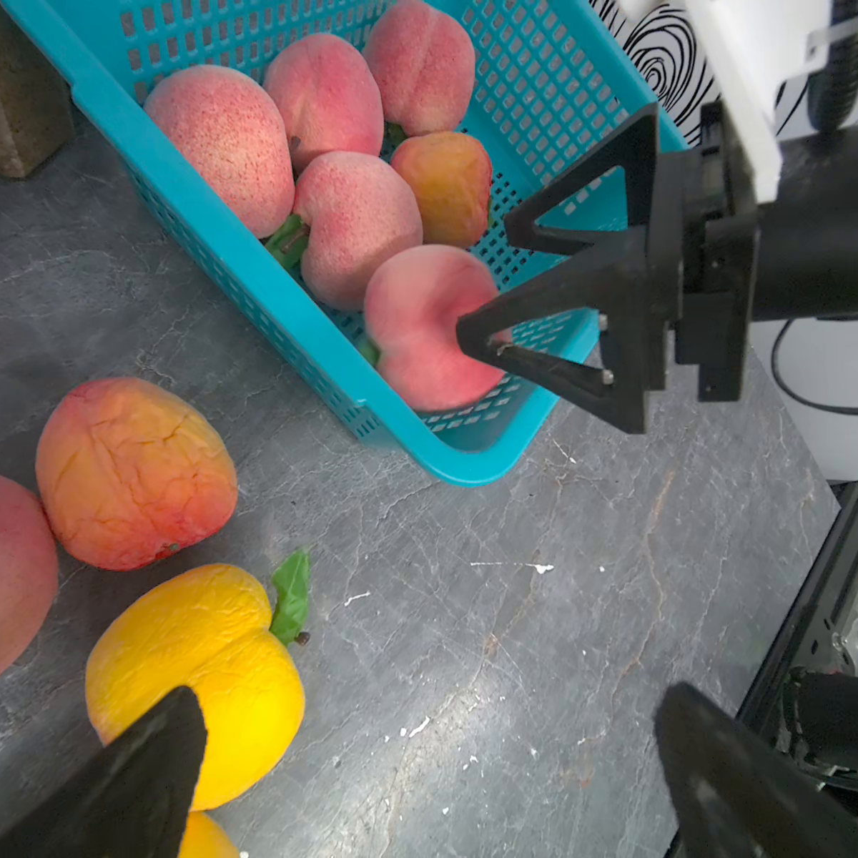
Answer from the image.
If the image were mirrored left to right before planning, on which side, left or right, would the yellow peach at pixel (199, 670) appear?
right
If this photo were flipped left-to-right, on which side would the yellow peach at pixel (199, 670) appear, right or left?
right
Scrolling through this picture from its upper end, which of the yellow peach at pixel (199, 670) or the creased peach at pixel (134, 473) do you come across first?
the creased peach
